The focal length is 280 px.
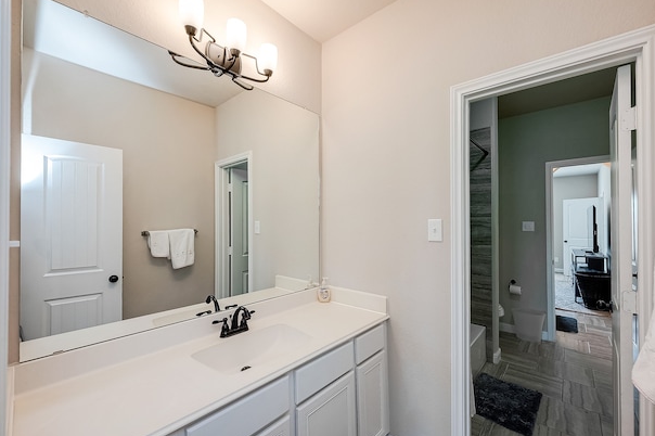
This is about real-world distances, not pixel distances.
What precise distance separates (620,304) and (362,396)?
1250 millimetres

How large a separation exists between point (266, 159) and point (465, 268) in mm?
1359

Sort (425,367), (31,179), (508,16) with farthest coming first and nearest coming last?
(425,367)
(508,16)
(31,179)

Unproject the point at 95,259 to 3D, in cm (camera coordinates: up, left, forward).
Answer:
(-17, 96, 118)

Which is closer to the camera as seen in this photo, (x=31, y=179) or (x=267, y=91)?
(x=31, y=179)

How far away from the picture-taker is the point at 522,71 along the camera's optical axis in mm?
1284

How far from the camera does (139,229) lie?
130 cm

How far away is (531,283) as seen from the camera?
11.0ft

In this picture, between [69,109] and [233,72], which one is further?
[233,72]

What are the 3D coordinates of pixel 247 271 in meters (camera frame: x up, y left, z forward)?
(-0.33, 0.49, 1.74)

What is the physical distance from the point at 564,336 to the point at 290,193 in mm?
3678

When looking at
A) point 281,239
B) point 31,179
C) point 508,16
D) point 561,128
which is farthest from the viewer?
point 561,128

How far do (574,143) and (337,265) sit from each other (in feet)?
10.4

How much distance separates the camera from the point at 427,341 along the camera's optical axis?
1.57 meters

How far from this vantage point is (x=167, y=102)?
4.55ft

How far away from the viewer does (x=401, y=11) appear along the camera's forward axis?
168cm

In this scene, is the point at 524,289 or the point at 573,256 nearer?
the point at 524,289

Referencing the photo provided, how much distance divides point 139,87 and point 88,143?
0.34 meters

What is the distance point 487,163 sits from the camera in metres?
2.75

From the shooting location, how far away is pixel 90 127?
1.15m

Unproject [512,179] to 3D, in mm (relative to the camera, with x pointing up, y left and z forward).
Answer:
(488, -2350, 3559)

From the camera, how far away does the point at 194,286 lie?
1.48 metres

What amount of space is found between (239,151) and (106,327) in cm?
107
